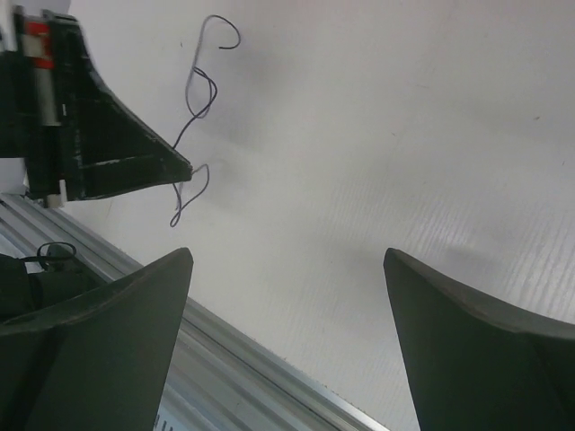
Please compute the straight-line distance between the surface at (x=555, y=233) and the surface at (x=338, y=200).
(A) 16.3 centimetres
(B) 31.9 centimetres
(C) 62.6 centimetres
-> A
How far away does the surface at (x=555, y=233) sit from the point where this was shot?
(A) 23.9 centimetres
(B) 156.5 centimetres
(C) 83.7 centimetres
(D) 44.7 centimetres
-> A
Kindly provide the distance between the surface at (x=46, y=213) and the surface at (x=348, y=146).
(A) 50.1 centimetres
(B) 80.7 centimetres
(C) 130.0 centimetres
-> A
